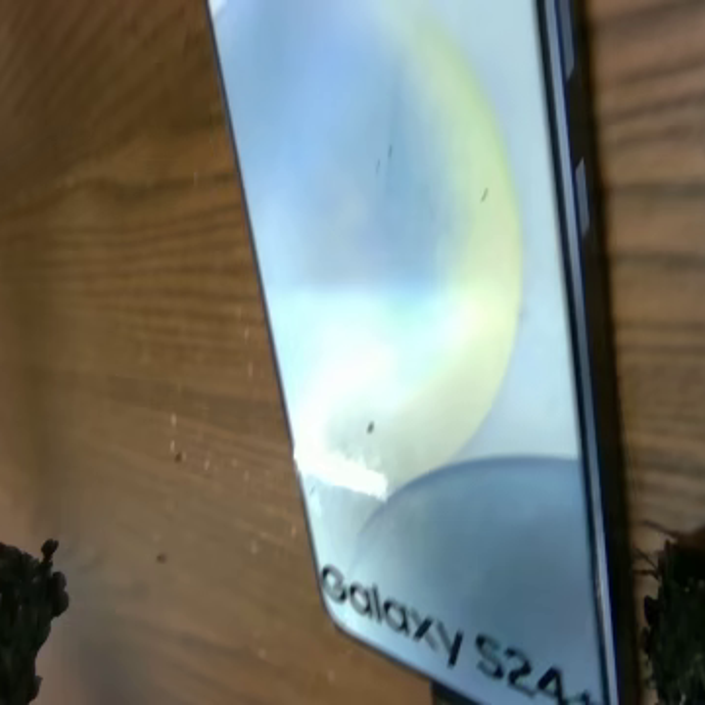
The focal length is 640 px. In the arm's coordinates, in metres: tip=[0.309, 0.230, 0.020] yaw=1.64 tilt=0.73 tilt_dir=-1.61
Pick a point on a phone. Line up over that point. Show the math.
Phone: pixel (408, 100)
Going straight down, the gripper lands at: (461, 506)
Gap right in the picture ≈ -0.014 m
Gap up in the picture ≈ 0.068 m
Picture right, in the arm's axes = (cos(yaw), sin(yaw)) = (cos(1.64), sin(1.64)) = (-0.069, 0.998)
Picture up, in the arm's axes = (-sin(yaw), cos(yaw)) = (-0.998, -0.069)
Move = gap right × picture right + gap up × picture up = -0.014 × (-0.069, 0.998) + 0.068 × (-0.998, -0.069) = (-0.067, -0.019) m
Goal = tip + move = (0.309, 0.230) + (-0.067, -0.019) = (0.242, 0.211) m
Distance to move = √((-0.067)² + (-0.019)²) = 0.070 m
Already lined up (within 0.02 m)? 0.070 ≥ 0.02, so no
